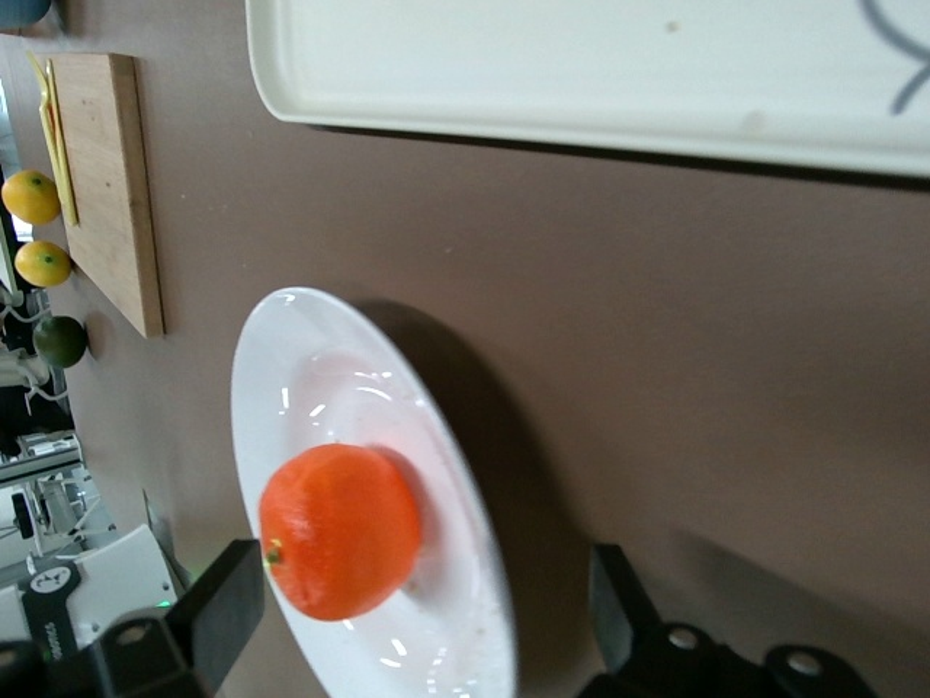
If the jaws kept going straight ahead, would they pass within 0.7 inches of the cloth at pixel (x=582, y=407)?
I don't see any cloth in this image.

